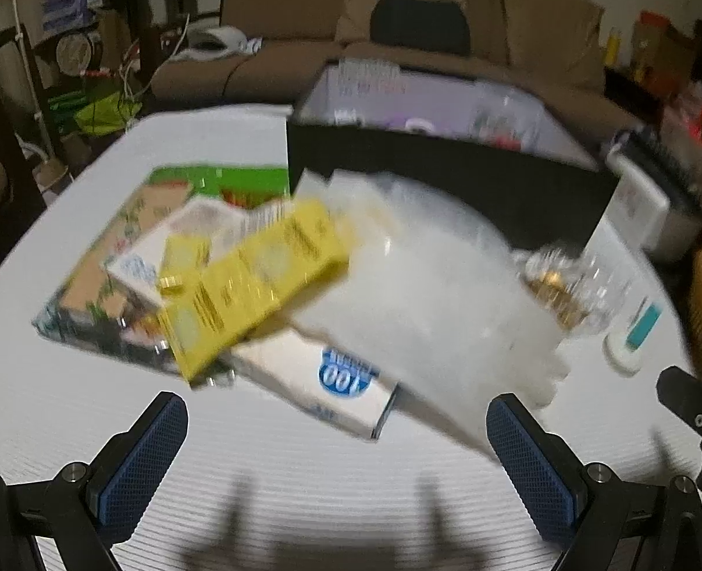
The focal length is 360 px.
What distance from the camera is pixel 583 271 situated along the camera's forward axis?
13.61 inches

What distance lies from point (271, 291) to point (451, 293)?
122mm

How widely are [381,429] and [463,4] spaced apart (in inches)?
62.20

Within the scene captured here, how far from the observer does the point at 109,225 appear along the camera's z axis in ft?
1.103

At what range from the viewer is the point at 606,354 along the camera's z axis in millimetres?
271

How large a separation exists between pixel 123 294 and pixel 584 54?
1.852 metres

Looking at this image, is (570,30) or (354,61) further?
(570,30)

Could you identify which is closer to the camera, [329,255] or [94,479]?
[94,479]

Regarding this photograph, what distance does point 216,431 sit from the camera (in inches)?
8.41

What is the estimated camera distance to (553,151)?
415mm

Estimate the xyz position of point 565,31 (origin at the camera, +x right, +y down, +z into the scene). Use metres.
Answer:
(0.962, -1.127, 1.077)

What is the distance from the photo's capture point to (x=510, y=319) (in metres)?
0.247

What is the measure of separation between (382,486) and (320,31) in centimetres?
157.0

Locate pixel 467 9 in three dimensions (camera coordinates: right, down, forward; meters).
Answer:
(0.502, -1.161, 1.121)

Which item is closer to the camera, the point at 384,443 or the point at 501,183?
the point at 384,443

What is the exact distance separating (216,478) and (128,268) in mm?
190

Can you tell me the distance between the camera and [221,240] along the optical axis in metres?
0.281

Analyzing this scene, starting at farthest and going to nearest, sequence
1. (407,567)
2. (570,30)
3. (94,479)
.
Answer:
(570,30) > (407,567) > (94,479)

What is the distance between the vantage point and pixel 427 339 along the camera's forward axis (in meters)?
0.224

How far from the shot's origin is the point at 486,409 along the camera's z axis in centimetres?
20.7

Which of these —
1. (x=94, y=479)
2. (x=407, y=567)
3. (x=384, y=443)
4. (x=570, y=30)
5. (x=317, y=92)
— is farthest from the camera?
(x=570, y=30)

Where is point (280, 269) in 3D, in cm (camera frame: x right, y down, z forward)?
(-4.7, -1.1, 23.3)

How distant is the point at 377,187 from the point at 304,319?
0.401 feet
